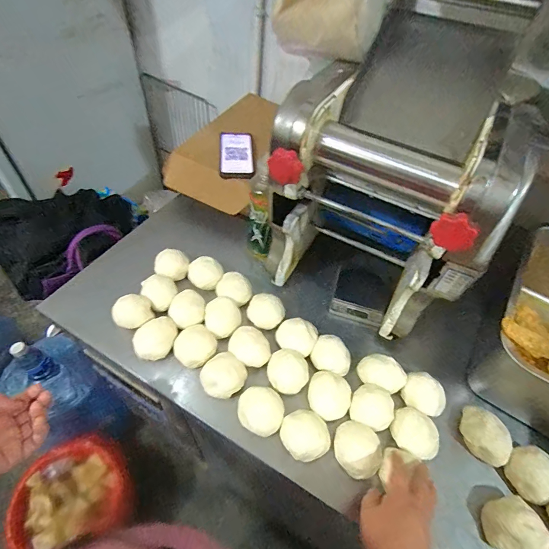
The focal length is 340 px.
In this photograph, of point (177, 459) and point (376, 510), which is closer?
point (376, 510)

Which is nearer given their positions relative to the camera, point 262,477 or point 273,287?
point 273,287

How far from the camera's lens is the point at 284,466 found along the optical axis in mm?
496

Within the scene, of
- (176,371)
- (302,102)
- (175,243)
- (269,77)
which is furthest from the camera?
(269,77)

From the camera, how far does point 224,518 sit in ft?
3.522

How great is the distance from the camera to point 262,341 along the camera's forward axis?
0.580 m

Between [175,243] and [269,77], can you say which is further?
[269,77]

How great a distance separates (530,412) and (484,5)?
0.619 metres

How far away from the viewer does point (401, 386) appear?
1.798 feet

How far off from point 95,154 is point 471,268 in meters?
1.612

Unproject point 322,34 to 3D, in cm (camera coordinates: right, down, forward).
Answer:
(7.1, -35.4, 50.1)

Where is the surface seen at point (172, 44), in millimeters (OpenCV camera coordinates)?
(-317, -717, 1061)

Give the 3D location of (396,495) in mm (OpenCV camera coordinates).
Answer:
(141, 255, 391)

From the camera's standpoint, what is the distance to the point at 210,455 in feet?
3.772

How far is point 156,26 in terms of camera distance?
1.078m

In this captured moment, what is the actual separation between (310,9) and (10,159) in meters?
1.533

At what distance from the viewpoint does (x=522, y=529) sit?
0.422 meters

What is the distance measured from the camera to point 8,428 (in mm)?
378

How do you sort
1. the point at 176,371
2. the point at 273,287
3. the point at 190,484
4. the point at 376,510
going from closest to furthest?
1. the point at 376,510
2. the point at 176,371
3. the point at 273,287
4. the point at 190,484

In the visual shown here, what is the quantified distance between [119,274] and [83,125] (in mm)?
1023

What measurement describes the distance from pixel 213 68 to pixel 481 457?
47.79 inches

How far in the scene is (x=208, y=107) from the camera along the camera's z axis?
3.942ft

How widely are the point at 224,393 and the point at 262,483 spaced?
0.753 m
